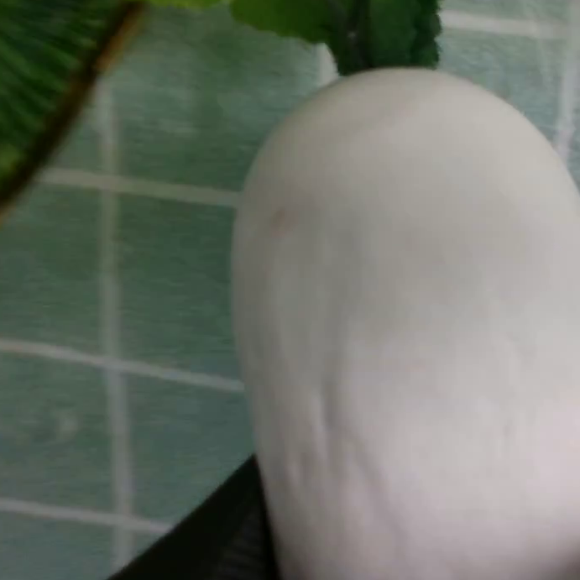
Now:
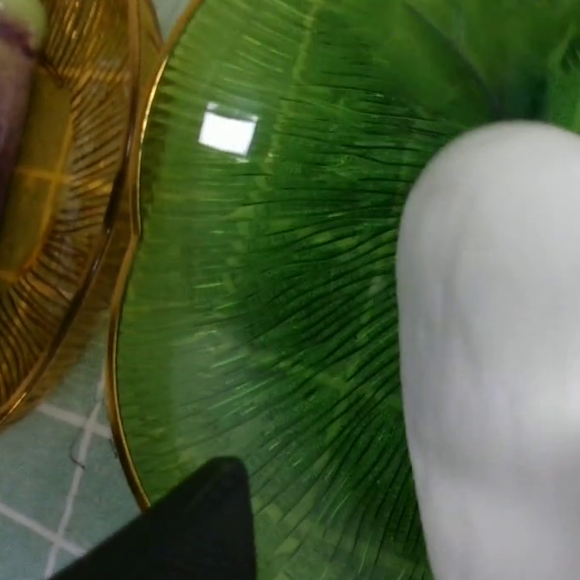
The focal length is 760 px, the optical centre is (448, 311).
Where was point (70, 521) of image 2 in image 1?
out of view
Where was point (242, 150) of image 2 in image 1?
out of view
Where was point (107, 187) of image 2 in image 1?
out of view
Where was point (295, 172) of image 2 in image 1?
out of view
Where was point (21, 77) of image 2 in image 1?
out of view
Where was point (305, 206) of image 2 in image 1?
out of view
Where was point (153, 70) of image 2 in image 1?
out of view
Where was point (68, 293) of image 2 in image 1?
out of view
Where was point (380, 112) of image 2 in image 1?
out of view
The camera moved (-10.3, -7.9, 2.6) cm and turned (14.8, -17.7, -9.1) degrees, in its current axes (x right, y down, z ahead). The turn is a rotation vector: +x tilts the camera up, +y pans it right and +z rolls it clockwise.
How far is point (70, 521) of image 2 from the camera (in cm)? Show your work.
Match in image 1: out of view, so can't triangulate
Depth by eye ≈ 25.0 cm
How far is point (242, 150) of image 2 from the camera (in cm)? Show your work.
Match in image 1: out of view, so can't triangulate
Depth by eye ≈ 21.6 cm
